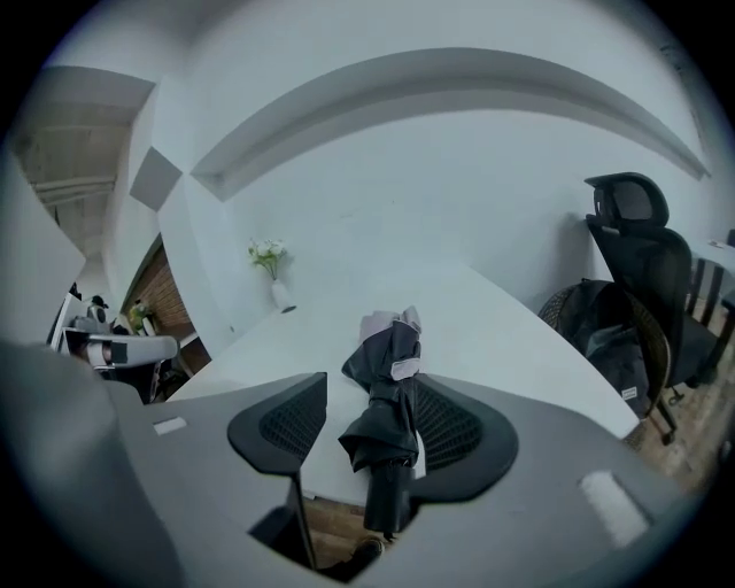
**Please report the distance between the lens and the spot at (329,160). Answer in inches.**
20.2 inches.

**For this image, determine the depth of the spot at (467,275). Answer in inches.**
20.1 inches or so.

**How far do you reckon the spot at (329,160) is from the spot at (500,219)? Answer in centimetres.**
Straight line: 62.8 centimetres.

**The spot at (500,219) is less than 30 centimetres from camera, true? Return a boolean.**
false

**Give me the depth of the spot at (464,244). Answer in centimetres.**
Somewhere near 54.3 centimetres.

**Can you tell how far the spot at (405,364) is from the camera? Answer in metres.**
0.186 metres.

